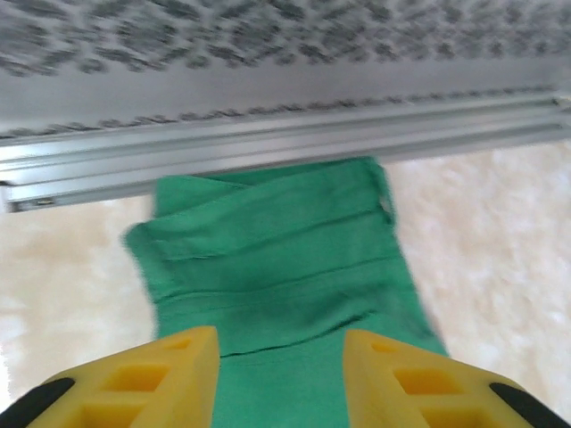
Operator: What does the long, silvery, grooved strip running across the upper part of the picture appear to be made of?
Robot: It appears to be made of metal.
Operator: 20 inches — is the spot at pixel <254, 360> closer than that to the camera?
Robot: yes
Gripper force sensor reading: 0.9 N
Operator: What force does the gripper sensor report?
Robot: The gripper sensor reports a force of 0.9 N.
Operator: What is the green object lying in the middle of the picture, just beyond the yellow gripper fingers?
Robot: It is a folded piece of cloth.
Operator: the cloth at <277, 259> further from lens than the metal rail at <268, 143>
Robot: no
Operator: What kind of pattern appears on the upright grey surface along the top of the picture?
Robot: It bears a dark, ornate, lace-like pattern.
